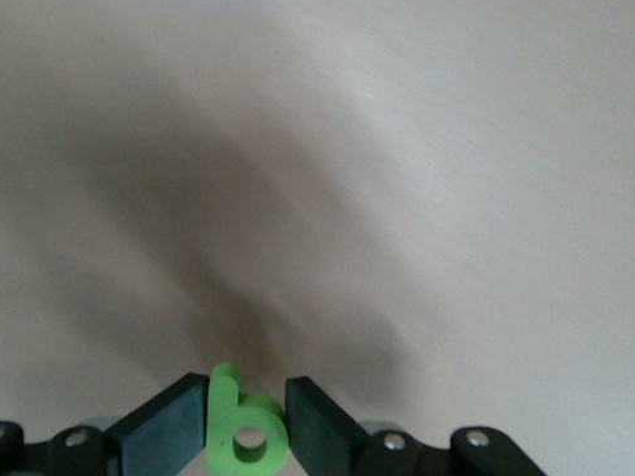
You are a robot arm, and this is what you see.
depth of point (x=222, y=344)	6 inches
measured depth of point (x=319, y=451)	4 inches
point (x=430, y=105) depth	6 inches
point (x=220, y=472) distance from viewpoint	6 inches
